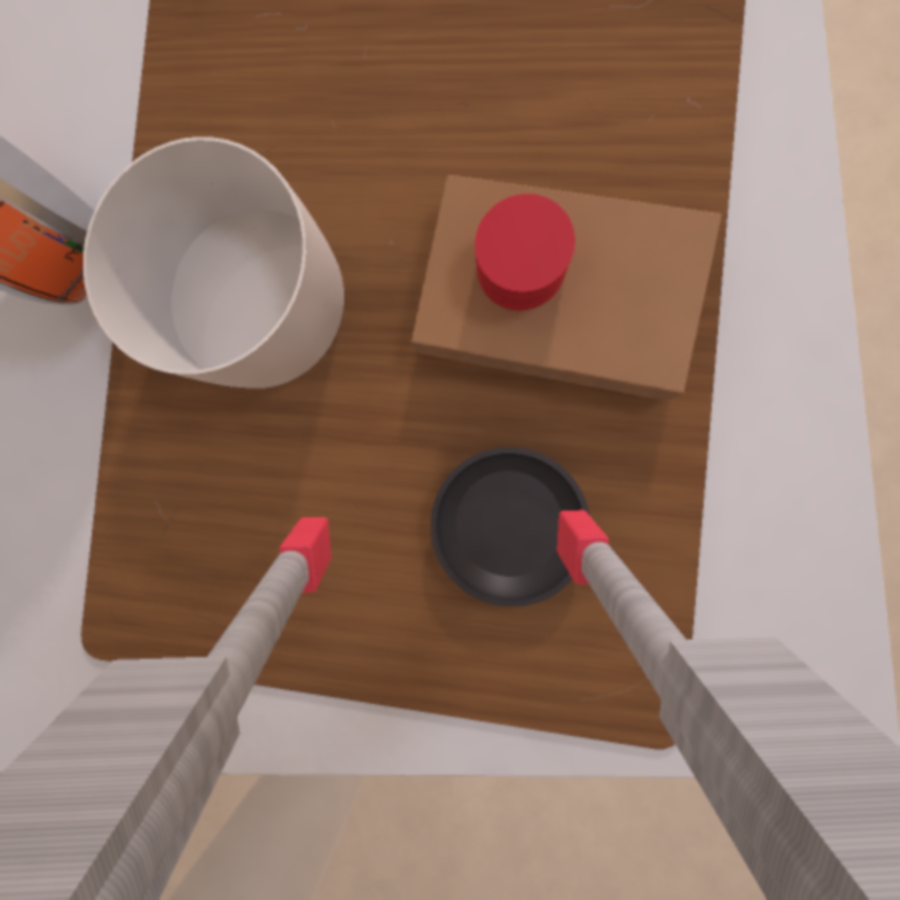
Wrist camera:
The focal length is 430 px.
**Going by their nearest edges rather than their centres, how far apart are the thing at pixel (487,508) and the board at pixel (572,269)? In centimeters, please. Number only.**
3.1

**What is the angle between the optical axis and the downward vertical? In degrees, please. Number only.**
6

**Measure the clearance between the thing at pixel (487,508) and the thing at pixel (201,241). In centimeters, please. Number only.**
7.6

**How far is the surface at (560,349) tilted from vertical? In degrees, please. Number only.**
90

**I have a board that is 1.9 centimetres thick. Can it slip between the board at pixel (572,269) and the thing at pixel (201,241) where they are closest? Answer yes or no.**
Yes

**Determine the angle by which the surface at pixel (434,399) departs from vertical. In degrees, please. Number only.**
90

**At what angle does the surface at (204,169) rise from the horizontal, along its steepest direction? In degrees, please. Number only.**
89

